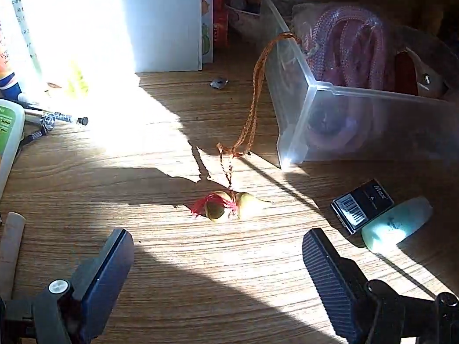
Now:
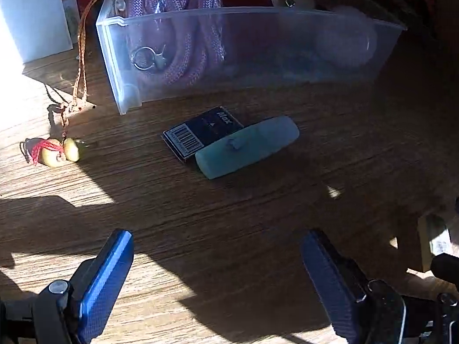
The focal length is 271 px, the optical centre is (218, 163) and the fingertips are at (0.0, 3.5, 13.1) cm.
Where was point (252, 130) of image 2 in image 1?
[404, 209]
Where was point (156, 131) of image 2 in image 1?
[319, 196]
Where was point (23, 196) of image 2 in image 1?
[174, 249]
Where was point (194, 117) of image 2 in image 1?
[357, 189]
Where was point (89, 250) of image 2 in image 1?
[268, 317]
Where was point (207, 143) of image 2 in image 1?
[370, 218]
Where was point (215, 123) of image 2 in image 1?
[374, 197]
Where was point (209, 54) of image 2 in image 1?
[378, 131]
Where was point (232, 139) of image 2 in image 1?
[392, 218]
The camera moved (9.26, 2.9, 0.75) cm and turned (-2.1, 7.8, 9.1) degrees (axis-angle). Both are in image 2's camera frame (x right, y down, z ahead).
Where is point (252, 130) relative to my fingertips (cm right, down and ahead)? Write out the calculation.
Same point in image 1: (404, 209)
Lens distortion: too large to triangulate
Depth ≈ 17.0 cm
Right of the camera = (x − centre x) × depth ÷ focal length = (252 − 218) × 17.0 ÷ 271 = 2.1 cm
Down from the camera = (y − centre y) × depth ÷ focal length = (130 − 163) × 17.0 ÷ 271 = -2.1 cm
From the fingertips = (right, down, depth) − fingertips = (2.1, -2.1, 17.0) − (0.0, 3.5, 13.1) = (2.1, -5.6, 3.9) cm
Between the fingers? no
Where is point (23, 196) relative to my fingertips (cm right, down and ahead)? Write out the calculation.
Same point in image 1: (174, 249)
Lens distortion: too large to triangulate
Depth ≈ 14.8 cm
Right of the camera ≈ -13.2 cm
Down from the camera ≈ 2.2 cm
From the fingertips = (right, down, depth) − fingertips = (-13.2, 2.2, 14.8) − (0.0, 3.5, 13.1) = (-13.2, -1.3, 1.7) cm
Between the fingers? no
